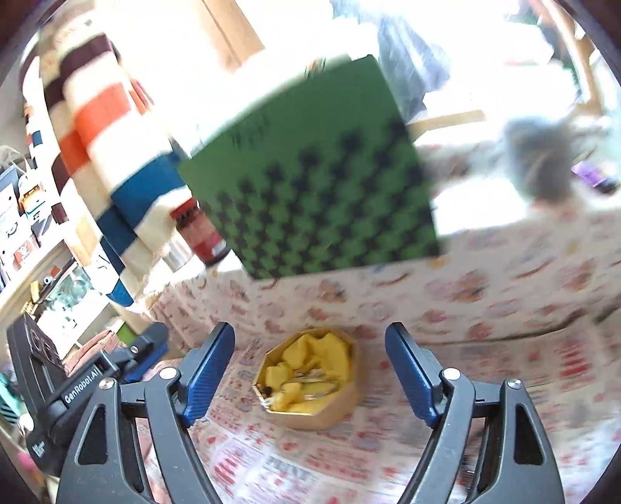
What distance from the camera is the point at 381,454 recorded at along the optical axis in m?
0.158

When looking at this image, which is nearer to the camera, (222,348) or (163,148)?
(222,348)

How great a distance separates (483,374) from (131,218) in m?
0.460

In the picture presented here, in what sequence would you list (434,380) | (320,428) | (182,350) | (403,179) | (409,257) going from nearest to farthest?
(434,380)
(403,179)
(409,257)
(320,428)
(182,350)

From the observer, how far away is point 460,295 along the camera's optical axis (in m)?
0.179

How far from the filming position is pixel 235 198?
0.167 m

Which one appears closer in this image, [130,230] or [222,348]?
[222,348]

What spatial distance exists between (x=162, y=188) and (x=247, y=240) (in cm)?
18.6

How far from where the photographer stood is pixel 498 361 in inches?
6.76

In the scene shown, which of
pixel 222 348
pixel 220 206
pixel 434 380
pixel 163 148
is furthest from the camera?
pixel 163 148

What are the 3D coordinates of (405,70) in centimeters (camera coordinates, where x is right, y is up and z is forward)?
(23.9, 48.2, 41.9)

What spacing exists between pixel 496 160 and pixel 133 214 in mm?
449

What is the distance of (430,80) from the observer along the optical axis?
365 mm

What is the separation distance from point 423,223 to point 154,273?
443 mm

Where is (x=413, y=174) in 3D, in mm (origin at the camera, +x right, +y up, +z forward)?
(56, 47, 113)

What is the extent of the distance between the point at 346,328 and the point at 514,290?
191mm

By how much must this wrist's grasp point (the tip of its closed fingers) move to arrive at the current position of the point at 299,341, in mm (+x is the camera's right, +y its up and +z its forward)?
(-15, -64, 158)

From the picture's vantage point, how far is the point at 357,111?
0.101 meters

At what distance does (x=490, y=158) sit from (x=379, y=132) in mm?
181

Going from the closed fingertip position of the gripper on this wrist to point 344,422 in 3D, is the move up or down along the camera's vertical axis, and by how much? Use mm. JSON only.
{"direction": "down", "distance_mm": 128}

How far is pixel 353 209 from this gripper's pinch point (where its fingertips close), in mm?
74

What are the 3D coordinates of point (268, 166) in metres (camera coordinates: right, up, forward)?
(-0.026, 0.060, 0.140)

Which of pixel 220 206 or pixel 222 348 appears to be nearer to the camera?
pixel 222 348

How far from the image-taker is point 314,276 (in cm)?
22.7

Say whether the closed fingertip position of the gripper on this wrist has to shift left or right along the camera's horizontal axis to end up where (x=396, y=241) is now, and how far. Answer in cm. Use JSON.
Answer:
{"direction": "right", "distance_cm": 5.4}

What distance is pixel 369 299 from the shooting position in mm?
225

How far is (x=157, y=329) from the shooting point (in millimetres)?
163
